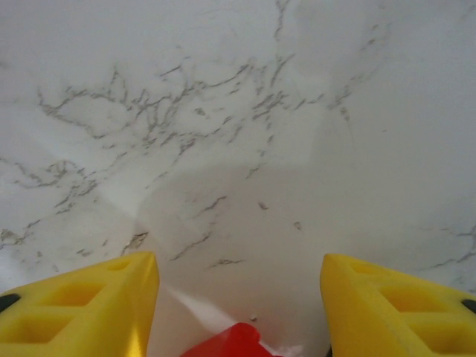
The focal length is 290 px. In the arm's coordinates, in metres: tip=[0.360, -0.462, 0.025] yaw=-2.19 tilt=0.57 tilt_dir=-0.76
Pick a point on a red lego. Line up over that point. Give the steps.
Red lego: at (239, 341)
Going straight down, the gripper lands at: (237, 261)
Offset right in the picture ~ 0.000 m
Offset up in the picture ~ -0.023 m
Picture right, in the arm's axes = (cos(yaw), sin(yaw)) = (cos(-2.19), sin(-2.19)) = (-0.580, -0.814)
Picture up, in the arm's axes = (-sin(yaw), cos(yaw)) = (0.814, -0.580)
Move = offset right * picture right + offset up * picture up = 0.000 * (-0.580, -0.814) + (-0.023) * (0.814, -0.580) = (-0.019, 0.013) m
Target = tip + move = (0.360, -0.462) + (-0.019, 0.013) = (0.341, -0.449) m
Distance to move = sqrt((-0.019)**2 + 0.013**2) = 0.023 m
Already lined up (within 0.02 m)? 0.023 >= 0.02, so no
